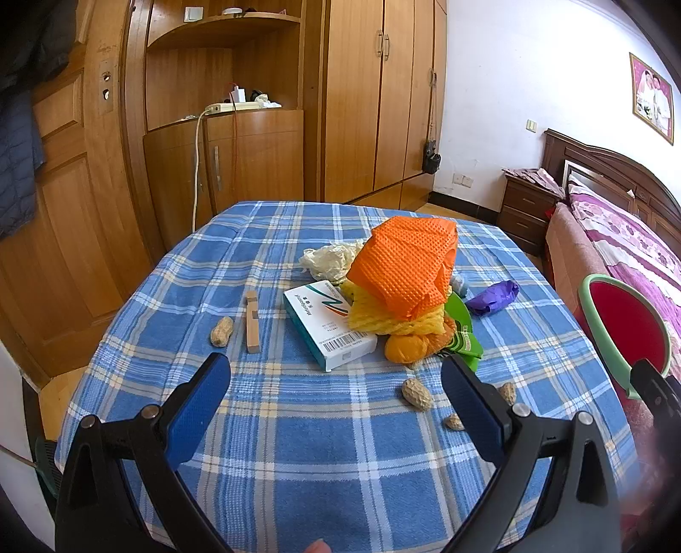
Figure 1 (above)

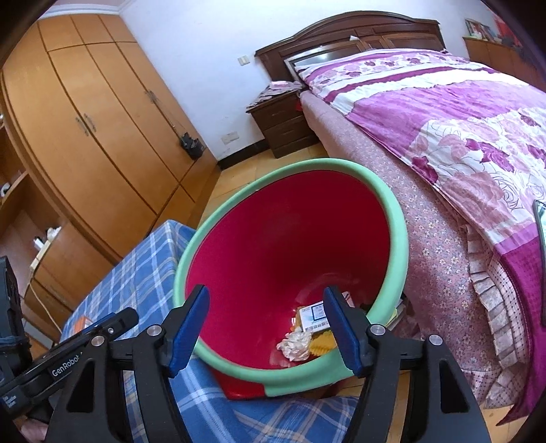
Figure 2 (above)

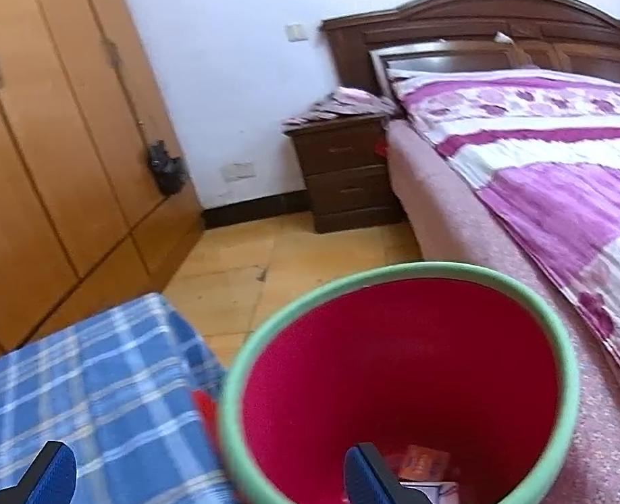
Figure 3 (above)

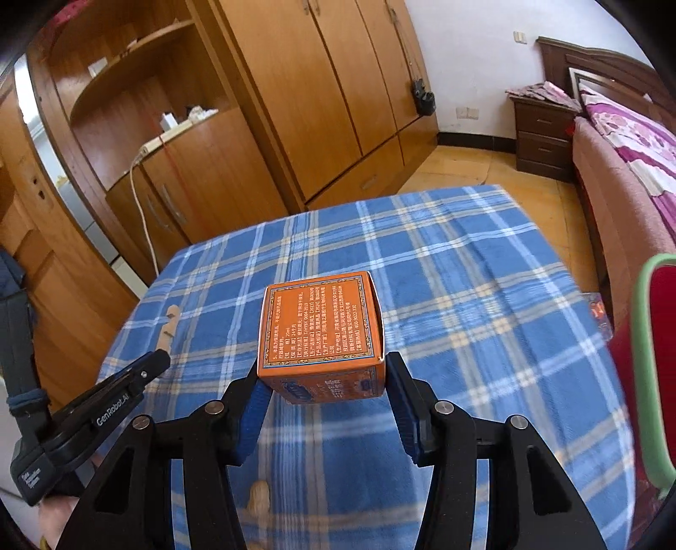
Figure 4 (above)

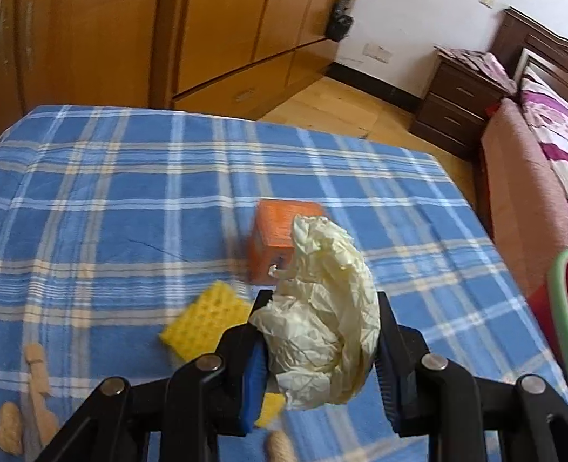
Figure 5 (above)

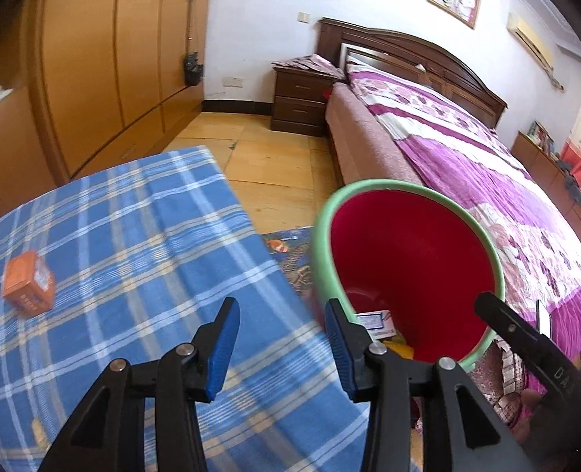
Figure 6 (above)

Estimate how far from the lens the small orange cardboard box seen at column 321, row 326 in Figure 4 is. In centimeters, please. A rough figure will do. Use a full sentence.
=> By my estimate, the small orange cardboard box seen at column 321, row 326 in Figure 4 is 10 cm from the camera.
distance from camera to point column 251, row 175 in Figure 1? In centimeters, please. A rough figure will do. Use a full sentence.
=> By my estimate, point column 251, row 175 in Figure 1 is 77 cm from the camera.
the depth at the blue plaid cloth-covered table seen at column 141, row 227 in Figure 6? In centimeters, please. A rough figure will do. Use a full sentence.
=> From the lens, the blue plaid cloth-covered table seen at column 141, row 227 in Figure 6 is about 22 cm away.
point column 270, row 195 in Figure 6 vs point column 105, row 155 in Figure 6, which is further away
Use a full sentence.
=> Measured from the camera, the farther of point column 270, row 195 in Figure 6 and point column 105, row 155 in Figure 6 is point column 270, row 195 in Figure 6.
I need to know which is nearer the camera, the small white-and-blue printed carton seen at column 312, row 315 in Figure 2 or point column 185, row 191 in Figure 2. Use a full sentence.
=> When the small white-and-blue printed carton seen at column 312, row 315 in Figure 2 and point column 185, row 191 in Figure 2 are compared by distance to the camera, the closer is the small white-and-blue printed carton seen at column 312, row 315 in Figure 2.
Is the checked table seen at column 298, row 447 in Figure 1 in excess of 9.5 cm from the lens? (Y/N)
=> Y
